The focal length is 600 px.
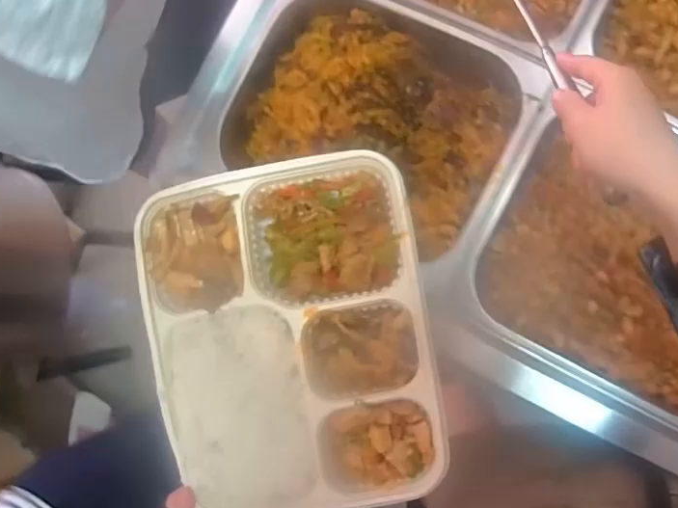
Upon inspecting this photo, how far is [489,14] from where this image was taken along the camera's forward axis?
59.0cm

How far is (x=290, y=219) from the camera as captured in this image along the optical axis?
42.3 cm

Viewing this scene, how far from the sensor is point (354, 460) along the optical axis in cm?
39.2

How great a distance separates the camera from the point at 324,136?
59.7 centimetres

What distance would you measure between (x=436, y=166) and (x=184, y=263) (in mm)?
356

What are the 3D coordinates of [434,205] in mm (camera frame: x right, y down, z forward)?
(102, -52, 629)

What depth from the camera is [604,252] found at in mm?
562

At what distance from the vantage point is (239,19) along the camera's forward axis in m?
0.649

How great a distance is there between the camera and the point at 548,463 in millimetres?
561

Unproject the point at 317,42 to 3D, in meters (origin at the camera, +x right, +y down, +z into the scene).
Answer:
(-0.029, -0.236, 0.638)

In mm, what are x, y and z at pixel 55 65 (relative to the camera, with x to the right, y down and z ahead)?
(-208, -132, 377)

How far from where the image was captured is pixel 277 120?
654 mm

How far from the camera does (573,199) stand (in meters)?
0.584
